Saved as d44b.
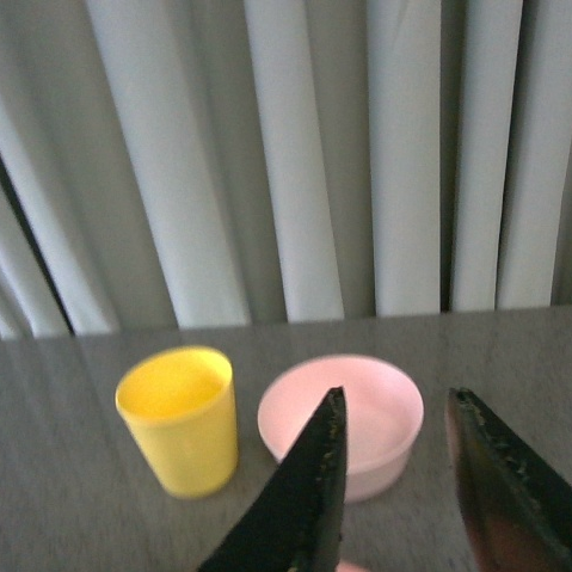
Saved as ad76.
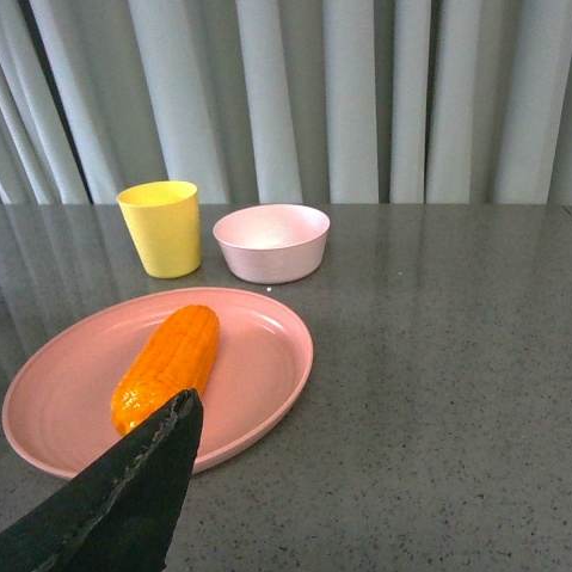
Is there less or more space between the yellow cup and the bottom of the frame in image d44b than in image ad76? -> Less
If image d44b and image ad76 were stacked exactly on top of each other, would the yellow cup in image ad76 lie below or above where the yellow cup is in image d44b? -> Above
